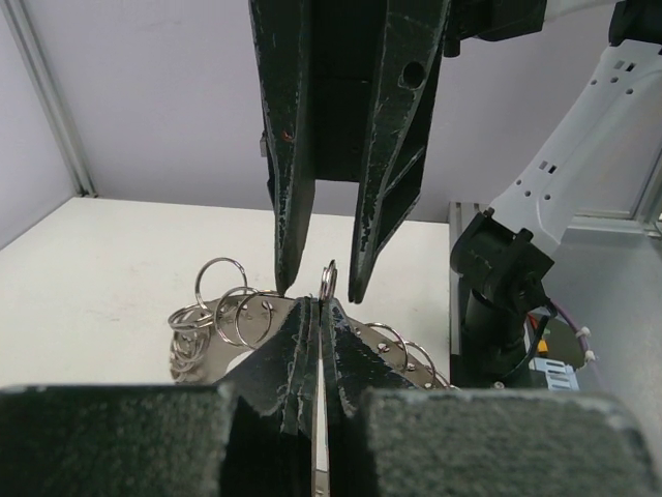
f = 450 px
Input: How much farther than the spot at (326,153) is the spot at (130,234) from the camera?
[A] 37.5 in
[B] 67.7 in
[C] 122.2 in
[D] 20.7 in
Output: [D]
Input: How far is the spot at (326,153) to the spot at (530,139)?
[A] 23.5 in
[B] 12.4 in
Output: [A]
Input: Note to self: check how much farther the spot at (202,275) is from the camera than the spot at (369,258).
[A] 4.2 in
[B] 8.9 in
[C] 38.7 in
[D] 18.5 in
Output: [D]
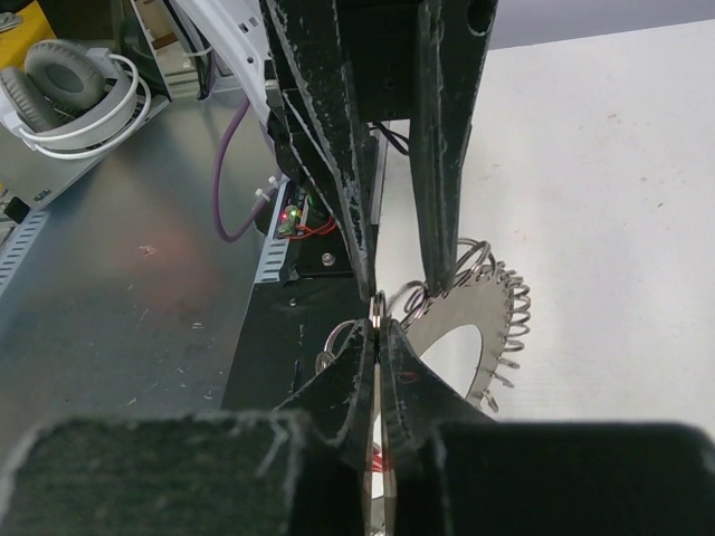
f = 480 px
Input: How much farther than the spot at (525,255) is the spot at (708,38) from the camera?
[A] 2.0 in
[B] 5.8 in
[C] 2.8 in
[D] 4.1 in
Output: [D]
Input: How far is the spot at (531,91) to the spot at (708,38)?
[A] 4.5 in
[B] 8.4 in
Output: [B]
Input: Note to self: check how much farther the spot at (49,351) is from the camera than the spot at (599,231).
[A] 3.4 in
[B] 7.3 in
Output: [A]
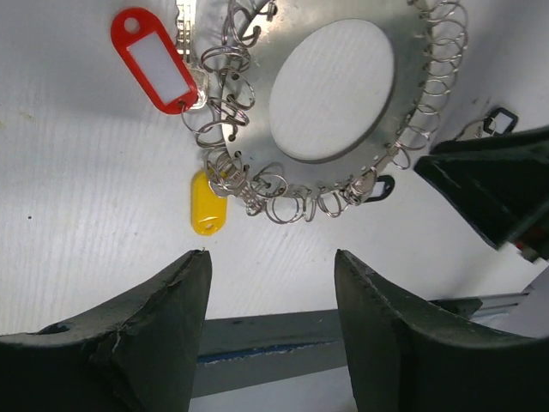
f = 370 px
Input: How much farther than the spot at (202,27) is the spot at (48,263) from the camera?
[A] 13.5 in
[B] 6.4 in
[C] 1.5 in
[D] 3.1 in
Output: [C]
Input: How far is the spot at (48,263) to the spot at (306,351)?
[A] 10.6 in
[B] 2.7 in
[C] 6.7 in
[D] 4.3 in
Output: [A]
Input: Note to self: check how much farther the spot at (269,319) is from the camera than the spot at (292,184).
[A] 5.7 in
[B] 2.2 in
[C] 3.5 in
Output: [C]
